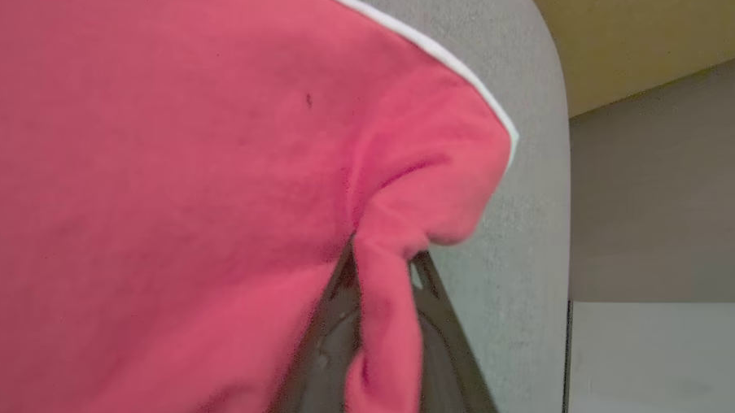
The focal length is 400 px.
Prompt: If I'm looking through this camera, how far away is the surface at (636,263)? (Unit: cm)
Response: 45.5 centimetres

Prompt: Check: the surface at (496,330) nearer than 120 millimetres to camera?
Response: No

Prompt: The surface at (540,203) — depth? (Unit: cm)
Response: 23.1 centimetres

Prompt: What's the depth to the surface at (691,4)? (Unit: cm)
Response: 32.9 centimetres

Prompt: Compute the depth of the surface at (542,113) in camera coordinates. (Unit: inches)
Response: 10.2 inches

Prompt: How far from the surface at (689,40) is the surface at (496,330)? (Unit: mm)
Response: 376 millimetres

